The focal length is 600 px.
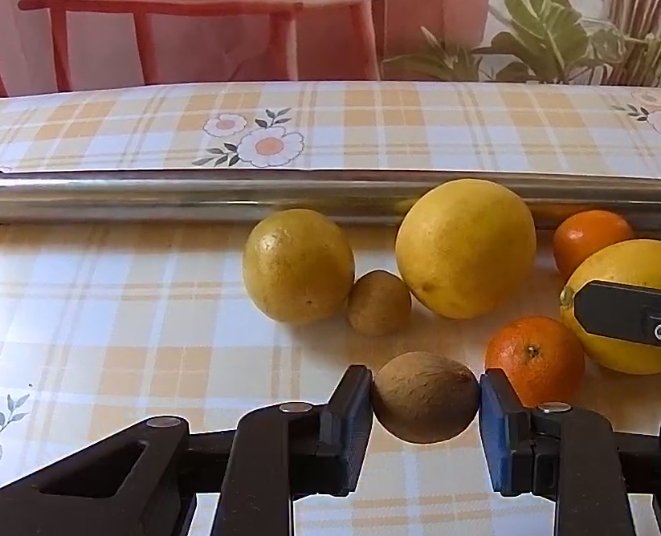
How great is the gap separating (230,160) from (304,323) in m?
0.127

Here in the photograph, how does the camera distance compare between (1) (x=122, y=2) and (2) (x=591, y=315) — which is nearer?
(2) (x=591, y=315)

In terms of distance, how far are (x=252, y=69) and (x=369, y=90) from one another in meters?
0.352

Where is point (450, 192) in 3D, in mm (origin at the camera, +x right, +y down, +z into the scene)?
(47, -30, 233)

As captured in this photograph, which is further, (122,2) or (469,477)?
(122,2)

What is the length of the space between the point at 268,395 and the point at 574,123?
25.9 centimetres

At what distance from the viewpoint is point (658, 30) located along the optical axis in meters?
0.576

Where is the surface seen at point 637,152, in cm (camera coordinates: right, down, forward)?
(18.8, -7.1, 33.2)

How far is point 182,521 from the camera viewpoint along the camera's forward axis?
0.087 m

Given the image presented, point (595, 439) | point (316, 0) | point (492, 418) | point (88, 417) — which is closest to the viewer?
point (595, 439)

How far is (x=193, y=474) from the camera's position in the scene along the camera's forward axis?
3.77 inches

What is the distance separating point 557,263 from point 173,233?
187mm

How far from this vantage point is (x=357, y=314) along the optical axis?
0.240 meters

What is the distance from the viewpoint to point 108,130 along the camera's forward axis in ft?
1.211

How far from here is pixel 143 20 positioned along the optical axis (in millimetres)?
664

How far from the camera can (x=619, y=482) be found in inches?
2.87

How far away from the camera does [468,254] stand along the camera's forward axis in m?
0.224

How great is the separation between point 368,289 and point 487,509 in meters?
0.097

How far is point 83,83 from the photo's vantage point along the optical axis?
736mm

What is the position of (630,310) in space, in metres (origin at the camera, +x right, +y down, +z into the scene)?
(0.097, 0.015, 0.180)

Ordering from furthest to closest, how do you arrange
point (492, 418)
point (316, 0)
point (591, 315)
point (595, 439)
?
point (316, 0), point (591, 315), point (492, 418), point (595, 439)

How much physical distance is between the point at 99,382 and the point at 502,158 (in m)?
0.244

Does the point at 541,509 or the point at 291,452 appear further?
the point at 541,509
